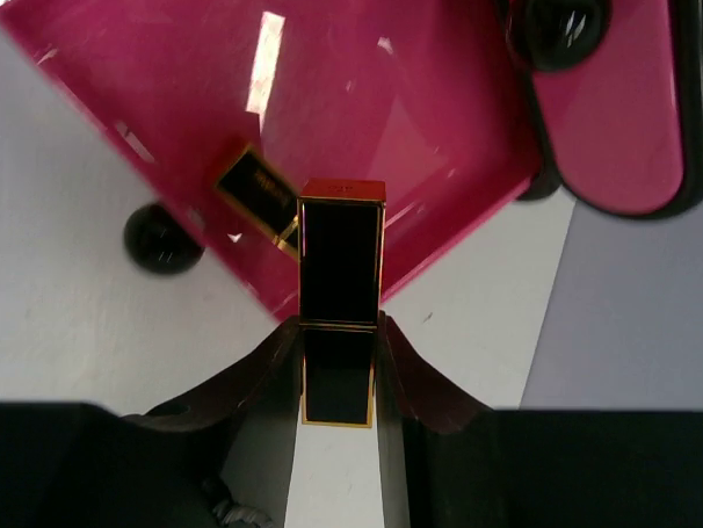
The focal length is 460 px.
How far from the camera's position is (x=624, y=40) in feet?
0.459

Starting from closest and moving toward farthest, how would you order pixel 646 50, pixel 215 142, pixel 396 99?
pixel 646 50 < pixel 215 142 < pixel 396 99

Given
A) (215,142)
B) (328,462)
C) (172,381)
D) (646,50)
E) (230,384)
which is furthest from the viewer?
(328,462)

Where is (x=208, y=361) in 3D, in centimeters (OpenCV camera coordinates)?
(-8.4, 5.7, 26.7)

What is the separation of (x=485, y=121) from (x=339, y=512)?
315 mm

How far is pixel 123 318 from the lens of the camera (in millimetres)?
234

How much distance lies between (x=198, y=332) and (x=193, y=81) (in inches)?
5.55

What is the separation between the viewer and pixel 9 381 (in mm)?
213

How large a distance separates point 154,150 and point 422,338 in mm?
256

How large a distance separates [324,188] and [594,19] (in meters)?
0.095

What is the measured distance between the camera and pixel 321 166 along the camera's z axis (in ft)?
0.684

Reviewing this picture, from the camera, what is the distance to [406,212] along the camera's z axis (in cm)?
23.6

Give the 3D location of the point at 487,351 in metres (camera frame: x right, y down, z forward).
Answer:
(0.128, 0.082, 0.422)

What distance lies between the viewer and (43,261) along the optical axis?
0.209 m

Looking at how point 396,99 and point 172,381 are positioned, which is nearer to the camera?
point 396,99

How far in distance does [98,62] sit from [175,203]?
5.3 cm

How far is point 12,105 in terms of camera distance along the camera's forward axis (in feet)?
0.621

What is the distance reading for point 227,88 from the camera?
179mm

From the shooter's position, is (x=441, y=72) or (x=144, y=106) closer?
(x=144, y=106)

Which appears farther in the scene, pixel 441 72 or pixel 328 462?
pixel 328 462

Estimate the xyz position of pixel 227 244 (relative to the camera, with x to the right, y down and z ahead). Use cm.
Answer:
(-5.2, -0.8, 19.3)

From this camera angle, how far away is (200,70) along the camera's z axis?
6.78 inches
